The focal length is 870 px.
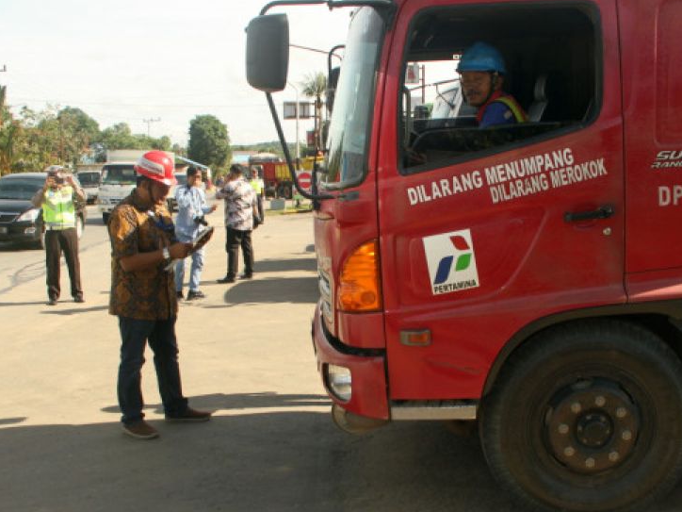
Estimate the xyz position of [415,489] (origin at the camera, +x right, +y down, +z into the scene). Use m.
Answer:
(0.40, 1.26, 4.62)

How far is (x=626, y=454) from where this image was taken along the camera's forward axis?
3999mm

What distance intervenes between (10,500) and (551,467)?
9.56 feet

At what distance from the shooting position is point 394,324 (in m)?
3.92

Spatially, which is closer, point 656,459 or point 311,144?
point 656,459

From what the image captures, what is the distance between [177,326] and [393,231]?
6205 millimetres

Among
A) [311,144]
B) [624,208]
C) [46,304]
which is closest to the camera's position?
[624,208]

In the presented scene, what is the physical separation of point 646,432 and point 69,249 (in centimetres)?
902

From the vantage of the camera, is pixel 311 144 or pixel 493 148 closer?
pixel 493 148

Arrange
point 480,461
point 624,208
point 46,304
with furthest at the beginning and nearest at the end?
point 46,304 > point 480,461 > point 624,208

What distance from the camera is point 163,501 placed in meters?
4.68

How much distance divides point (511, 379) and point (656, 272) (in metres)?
0.81

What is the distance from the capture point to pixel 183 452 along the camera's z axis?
5494mm

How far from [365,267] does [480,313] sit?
1.83ft

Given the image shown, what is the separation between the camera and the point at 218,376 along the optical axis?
292 inches

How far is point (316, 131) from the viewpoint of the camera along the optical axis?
216 inches

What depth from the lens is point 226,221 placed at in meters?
13.3

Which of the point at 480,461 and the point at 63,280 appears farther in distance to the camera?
the point at 63,280

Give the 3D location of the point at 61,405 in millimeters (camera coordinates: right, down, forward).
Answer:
(-2108, 1137, 6673)

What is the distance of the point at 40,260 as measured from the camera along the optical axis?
1762 cm

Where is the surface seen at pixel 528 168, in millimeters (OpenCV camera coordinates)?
(830, -386, 3812)

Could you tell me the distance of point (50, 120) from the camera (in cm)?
6483

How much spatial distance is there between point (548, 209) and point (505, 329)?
22.3 inches
